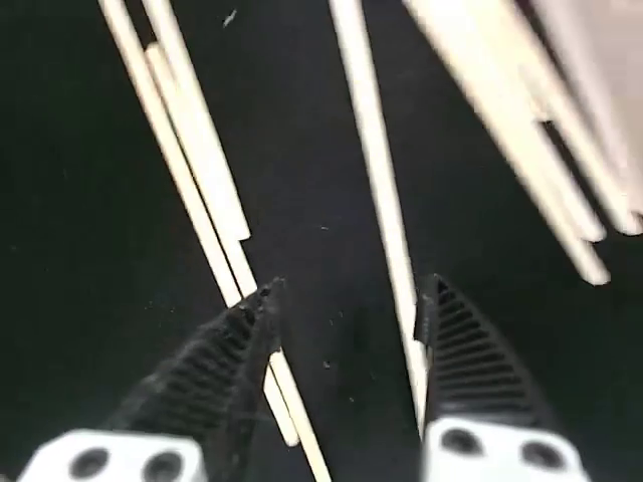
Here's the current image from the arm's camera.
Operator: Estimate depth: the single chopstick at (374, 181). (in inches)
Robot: 6.7 inches.
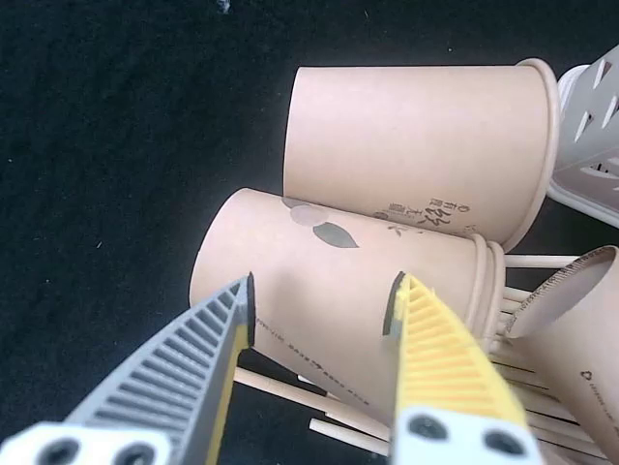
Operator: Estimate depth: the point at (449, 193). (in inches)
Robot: 6.1 inches.
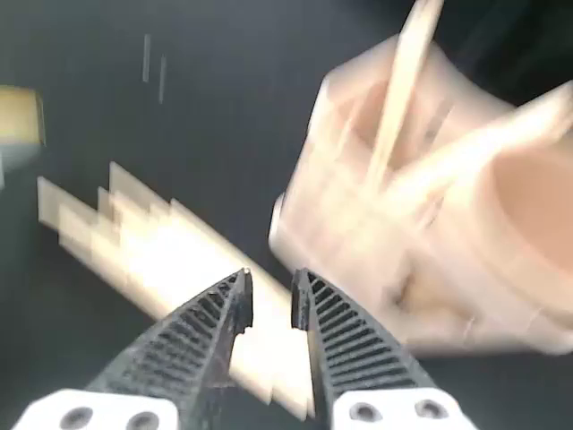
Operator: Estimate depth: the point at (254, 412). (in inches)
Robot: 10.4 inches.
